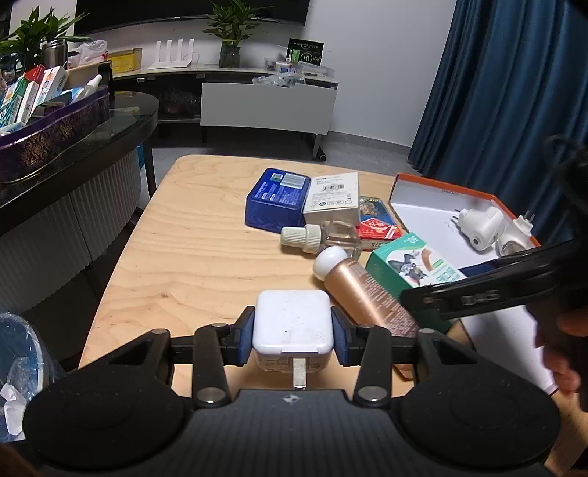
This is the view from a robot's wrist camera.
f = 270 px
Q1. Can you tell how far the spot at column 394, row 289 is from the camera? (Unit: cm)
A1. Looks like 23.3 cm.

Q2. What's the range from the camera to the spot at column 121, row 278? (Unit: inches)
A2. Around 8.2 in.

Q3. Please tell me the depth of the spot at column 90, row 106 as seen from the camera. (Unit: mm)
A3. I'd estimate 275 mm.

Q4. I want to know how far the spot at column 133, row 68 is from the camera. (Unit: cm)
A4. The depth is 103.9 cm.

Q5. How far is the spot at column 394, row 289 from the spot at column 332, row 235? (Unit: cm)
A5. I'd say 7.9 cm.

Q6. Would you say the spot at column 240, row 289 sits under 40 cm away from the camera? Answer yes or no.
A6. yes

